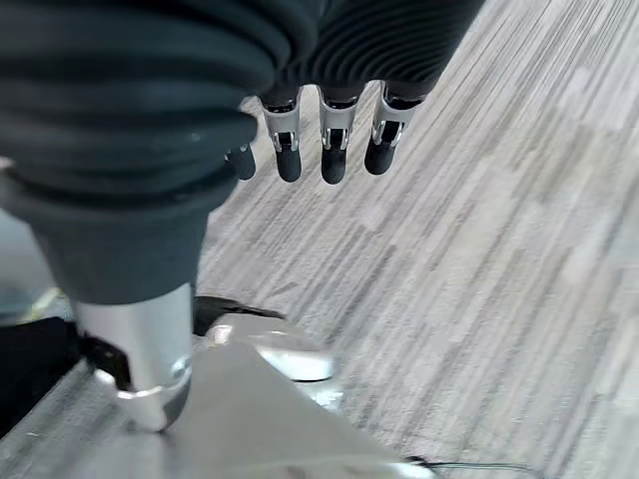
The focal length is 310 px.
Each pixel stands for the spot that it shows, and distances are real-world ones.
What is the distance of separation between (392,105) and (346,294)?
41.0 centimetres

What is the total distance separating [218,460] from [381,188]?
1.686ft

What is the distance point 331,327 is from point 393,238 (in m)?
0.187

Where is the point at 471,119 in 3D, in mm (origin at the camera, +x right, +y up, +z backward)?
(317, 256, -600)

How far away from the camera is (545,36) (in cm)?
63.5

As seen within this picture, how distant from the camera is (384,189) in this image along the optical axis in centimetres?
56.7

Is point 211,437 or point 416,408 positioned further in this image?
point 416,408

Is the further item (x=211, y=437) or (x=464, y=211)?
(x=464, y=211)

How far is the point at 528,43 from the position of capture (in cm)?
63.3

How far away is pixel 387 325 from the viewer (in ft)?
1.672

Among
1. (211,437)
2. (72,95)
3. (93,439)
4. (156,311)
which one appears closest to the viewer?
(72,95)

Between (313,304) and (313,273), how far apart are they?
0.051m

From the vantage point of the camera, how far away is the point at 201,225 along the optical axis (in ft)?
0.200

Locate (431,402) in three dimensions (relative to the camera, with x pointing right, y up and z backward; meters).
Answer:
(0.194, -0.226, -0.482)

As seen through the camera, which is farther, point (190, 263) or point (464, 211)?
point (464, 211)

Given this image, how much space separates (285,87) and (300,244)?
1.451ft

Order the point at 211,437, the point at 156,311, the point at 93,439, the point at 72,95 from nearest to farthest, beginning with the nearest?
1. the point at 72,95
2. the point at 156,311
3. the point at 211,437
4. the point at 93,439

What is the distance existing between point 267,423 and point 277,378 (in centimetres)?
3.5

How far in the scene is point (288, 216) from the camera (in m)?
0.550

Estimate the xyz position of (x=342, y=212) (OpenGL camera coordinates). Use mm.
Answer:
(67, 75, -554)

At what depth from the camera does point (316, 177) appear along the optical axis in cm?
57.1

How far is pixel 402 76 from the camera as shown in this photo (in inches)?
3.73

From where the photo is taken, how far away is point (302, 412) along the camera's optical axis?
0.125 metres
